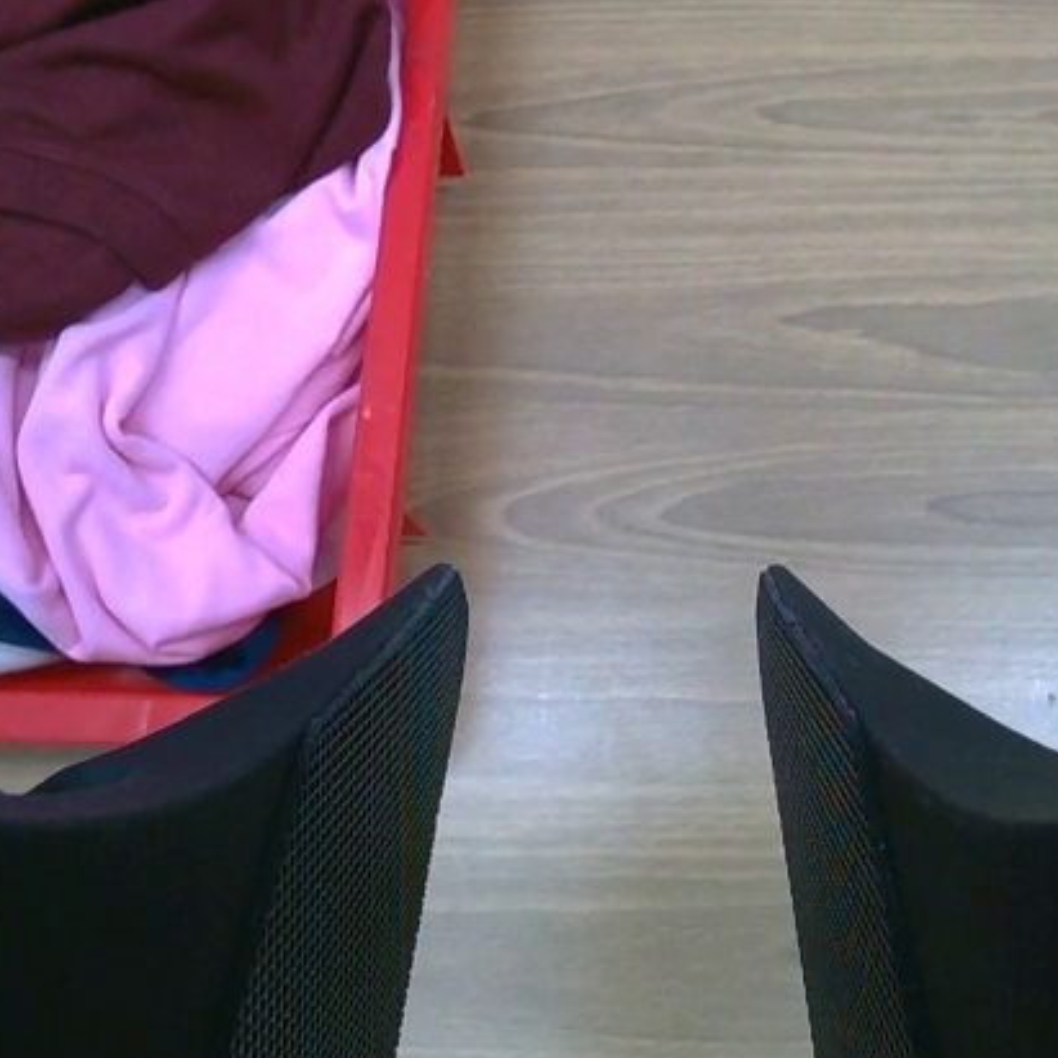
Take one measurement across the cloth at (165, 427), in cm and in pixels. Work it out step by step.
Physical size ~ 10.2 cm
Edges: (112, 305), (253, 626)
Size in the image = sqrt((253 - 112)**2 + (626 - 305)**2) = 351 px
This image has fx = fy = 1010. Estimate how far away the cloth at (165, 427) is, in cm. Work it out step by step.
Distance = focal length * physical size / size in the image = 1010 * 10.2 / 351 = 29.4 cm
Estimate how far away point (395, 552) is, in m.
0.286
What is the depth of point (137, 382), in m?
0.288
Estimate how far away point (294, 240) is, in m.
0.315
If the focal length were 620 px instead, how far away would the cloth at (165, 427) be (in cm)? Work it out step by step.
Distance = focal length * physical size / size in the image = 620 * 10.2 / 351 = 18.0 cm
